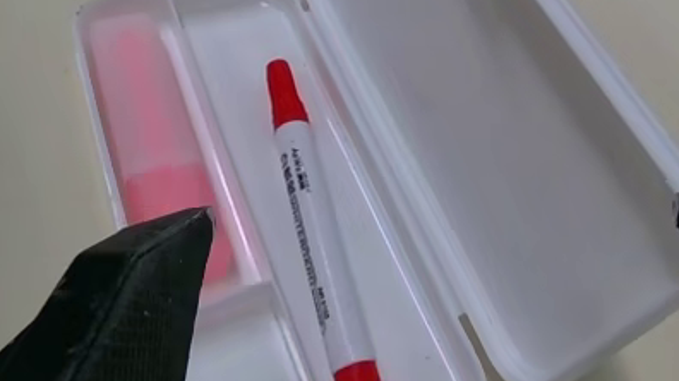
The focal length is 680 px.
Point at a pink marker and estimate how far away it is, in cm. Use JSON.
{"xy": [347, 340], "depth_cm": 20.5}
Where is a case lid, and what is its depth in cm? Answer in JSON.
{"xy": [534, 177], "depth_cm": 18.3}
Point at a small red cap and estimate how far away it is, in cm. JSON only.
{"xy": [359, 380], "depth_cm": 19.8}
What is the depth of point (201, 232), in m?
0.100
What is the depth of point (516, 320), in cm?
19.8
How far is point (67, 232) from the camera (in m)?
0.217
